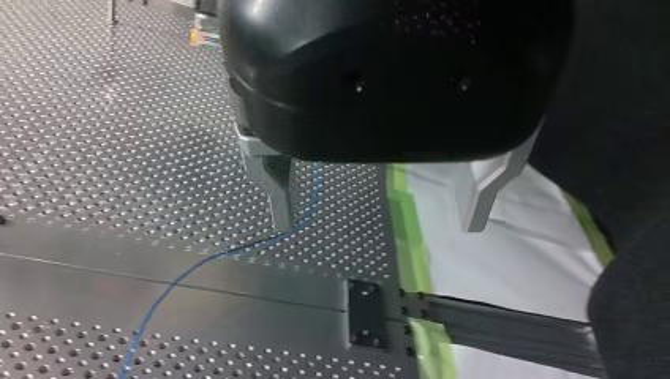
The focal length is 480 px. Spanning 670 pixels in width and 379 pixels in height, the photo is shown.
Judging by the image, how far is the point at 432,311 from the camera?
2.146 feet

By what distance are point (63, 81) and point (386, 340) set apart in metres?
0.627

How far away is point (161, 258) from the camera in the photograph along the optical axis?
22.09 inches

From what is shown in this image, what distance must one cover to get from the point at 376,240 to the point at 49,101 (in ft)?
1.726

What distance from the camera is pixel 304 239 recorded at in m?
0.687

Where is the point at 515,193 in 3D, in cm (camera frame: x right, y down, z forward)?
(35.1, -2.2, 96.4)

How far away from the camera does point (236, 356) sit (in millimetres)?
514

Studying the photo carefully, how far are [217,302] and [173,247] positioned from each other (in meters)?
0.092

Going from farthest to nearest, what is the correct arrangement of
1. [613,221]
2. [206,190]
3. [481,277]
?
[613,221], [481,277], [206,190]

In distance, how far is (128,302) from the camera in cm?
51.0

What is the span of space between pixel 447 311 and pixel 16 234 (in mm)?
533

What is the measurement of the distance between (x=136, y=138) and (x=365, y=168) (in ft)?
1.239

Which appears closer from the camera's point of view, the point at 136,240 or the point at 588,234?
the point at 136,240

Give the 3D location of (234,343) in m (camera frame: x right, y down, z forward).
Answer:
(-0.114, 0.151, 0.521)

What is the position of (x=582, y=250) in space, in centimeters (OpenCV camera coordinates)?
(44.8, 8.5, 89.4)

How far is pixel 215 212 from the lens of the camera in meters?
0.668

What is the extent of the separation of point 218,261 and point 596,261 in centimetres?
68.7

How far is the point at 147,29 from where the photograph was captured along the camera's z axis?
946mm

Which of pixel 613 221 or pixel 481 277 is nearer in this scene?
pixel 481 277

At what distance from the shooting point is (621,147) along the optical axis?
2.844 feet

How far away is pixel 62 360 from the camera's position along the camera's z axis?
45.6 cm

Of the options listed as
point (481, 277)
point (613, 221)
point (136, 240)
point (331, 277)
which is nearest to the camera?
point (136, 240)

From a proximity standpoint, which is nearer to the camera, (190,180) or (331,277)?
(331,277)
